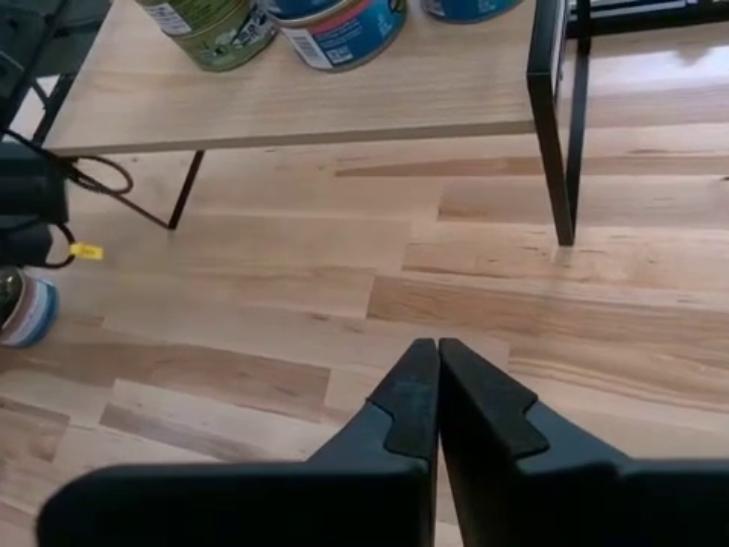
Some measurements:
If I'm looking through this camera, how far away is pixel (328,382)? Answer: Approximately 39.8 centimetres.
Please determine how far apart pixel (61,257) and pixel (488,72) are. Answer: The distance is about 55.5 centimetres.
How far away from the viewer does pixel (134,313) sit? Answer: Roughly 51.8 centimetres from the viewpoint.
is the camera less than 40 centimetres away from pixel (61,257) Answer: no
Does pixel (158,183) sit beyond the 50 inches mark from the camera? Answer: no
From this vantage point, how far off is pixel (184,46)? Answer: Approximately 34.7 centimetres.
